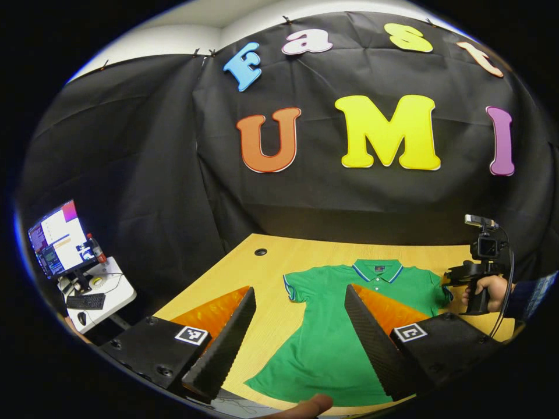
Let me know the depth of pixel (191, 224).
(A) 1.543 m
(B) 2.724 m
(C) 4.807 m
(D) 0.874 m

D

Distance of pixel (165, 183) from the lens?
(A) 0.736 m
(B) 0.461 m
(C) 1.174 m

A

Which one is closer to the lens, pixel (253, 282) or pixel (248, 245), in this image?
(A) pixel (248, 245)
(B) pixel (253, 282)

B

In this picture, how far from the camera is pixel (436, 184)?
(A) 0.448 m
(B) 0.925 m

A

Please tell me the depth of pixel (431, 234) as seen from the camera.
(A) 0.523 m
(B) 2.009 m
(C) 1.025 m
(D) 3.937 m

A

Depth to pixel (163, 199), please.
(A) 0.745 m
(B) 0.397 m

A

